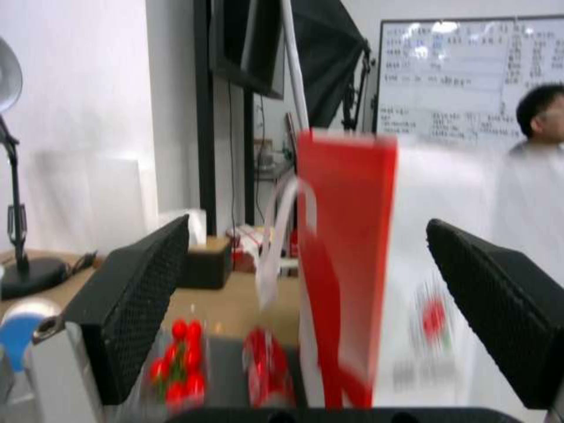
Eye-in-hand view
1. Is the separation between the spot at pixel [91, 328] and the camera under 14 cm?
yes
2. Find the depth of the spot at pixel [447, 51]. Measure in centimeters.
about 195.7 cm
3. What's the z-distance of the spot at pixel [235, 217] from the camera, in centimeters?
about 132.2 cm
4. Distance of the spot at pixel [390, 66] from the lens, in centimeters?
about 205.5 cm
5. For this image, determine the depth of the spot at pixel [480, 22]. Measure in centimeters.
about 188.3 cm
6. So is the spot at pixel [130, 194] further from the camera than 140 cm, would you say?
no
